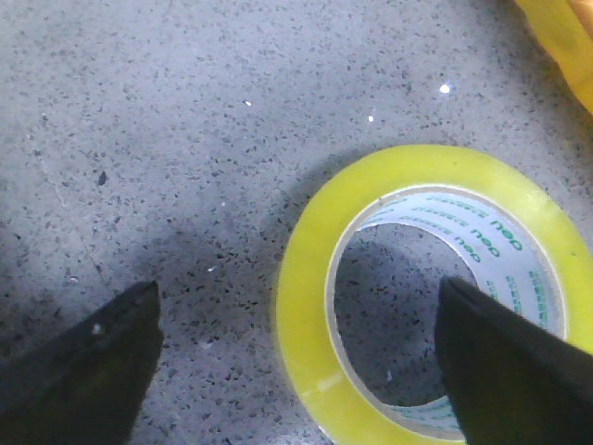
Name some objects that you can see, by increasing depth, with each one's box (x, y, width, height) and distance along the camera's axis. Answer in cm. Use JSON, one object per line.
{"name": "yellow plastic object", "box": [275, 146, 318, 299], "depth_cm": 14.0}
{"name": "yellow tape roll", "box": [275, 146, 318, 299], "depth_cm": 16.9}

